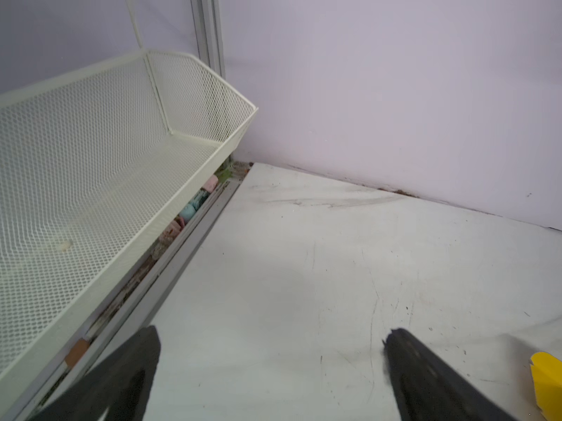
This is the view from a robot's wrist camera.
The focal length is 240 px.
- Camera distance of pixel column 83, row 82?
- 21.5 centimeters
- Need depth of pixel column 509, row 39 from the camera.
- 29.4 centimeters
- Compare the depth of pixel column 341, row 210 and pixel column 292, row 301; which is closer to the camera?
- Pixel column 292, row 301
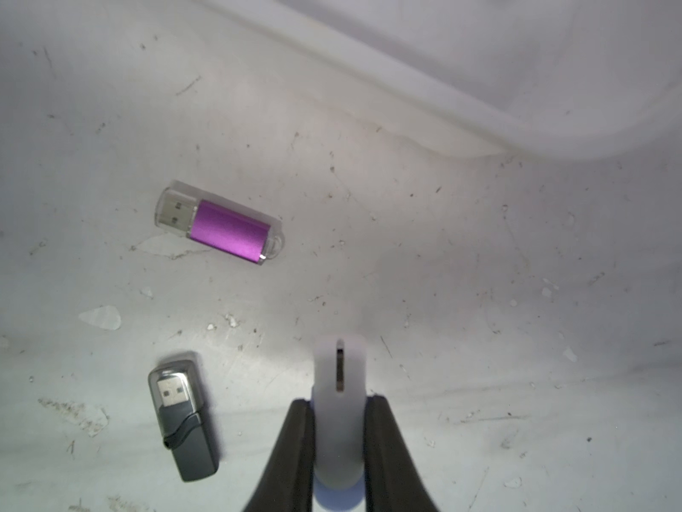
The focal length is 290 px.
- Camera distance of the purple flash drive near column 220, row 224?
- 12.2 centimeters
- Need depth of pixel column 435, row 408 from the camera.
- 15.2 centimeters
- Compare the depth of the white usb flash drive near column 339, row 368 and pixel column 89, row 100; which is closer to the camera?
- The white usb flash drive near column 339, row 368
